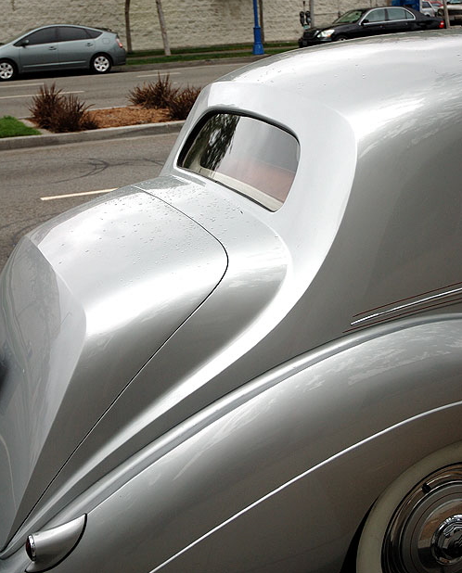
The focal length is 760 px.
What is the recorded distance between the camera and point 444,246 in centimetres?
219

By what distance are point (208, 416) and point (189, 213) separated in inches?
31.9

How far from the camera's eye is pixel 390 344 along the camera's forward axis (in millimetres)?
2068

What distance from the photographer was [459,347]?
2.14m

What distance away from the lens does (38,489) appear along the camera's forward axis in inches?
75.7

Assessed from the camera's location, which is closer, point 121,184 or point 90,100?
point 121,184

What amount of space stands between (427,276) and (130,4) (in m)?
33.5

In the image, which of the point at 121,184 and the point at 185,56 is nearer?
the point at 121,184

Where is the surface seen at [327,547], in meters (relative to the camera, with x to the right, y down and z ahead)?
(0.26, 0.70, 2.05)

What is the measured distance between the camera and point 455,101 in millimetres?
2244

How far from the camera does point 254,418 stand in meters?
1.94

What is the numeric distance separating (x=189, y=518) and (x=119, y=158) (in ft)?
28.8

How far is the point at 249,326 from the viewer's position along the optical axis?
6.67ft

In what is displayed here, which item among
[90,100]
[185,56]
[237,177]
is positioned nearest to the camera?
[237,177]

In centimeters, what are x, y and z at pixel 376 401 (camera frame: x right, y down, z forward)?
(38, 30, 200)

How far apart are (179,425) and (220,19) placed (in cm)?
3542

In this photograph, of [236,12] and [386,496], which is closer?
[386,496]

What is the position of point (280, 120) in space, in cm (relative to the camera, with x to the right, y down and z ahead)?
(16, -55, 253)

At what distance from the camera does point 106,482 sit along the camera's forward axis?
6.28ft

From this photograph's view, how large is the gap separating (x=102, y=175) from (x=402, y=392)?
300 inches

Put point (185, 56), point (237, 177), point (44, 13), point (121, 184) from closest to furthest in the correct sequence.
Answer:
point (237, 177), point (121, 184), point (185, 56), point (44, 13)

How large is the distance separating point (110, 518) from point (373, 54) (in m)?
1.74

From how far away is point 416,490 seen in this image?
7.00ft
